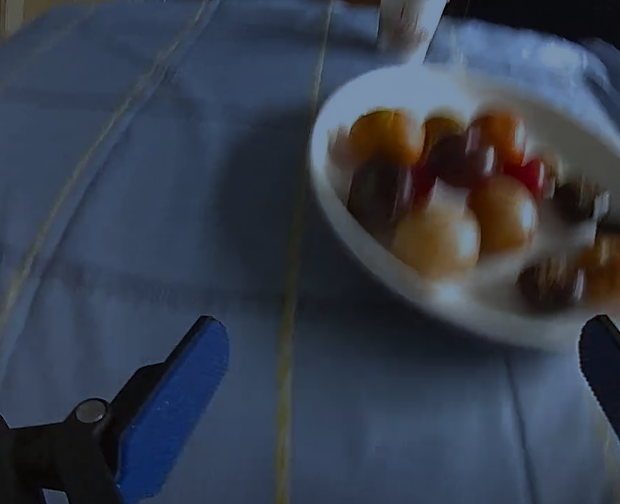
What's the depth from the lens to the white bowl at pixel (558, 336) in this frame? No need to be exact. 7 inches
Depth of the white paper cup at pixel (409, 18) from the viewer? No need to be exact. 15 inches
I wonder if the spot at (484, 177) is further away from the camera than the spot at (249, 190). No
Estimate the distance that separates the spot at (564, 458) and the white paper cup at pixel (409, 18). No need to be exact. 15 inches
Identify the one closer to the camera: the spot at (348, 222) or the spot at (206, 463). The spot at (206, 463)
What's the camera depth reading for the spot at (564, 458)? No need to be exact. 6 inches
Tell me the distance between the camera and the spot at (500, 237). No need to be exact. 9 inches
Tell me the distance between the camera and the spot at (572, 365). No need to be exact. 8 inches
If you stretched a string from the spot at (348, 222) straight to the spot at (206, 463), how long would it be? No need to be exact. 5 inches
